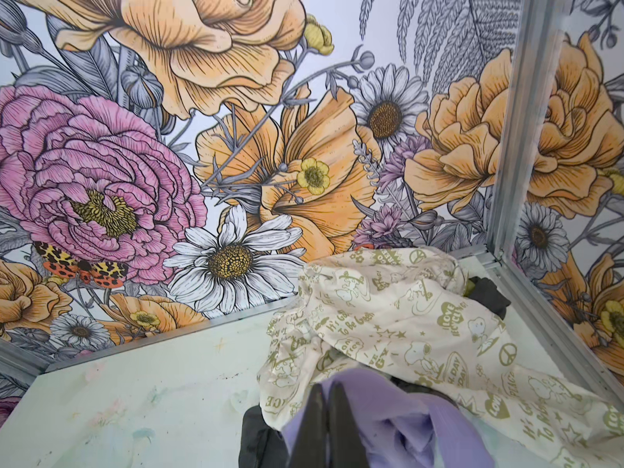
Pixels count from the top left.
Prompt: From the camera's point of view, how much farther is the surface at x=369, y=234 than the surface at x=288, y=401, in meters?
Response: 0.208 metres.

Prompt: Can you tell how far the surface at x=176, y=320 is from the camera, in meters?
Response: 0.668 metres.

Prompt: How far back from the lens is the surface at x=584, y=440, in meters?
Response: 0.272 metres.

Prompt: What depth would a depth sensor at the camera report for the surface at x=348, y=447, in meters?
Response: 0.061 metres.

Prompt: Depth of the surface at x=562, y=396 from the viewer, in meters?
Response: 0.316 metres.

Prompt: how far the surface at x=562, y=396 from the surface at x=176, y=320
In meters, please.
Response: 0.755 metres.

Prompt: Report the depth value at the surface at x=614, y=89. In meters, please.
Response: 0.283 metres.

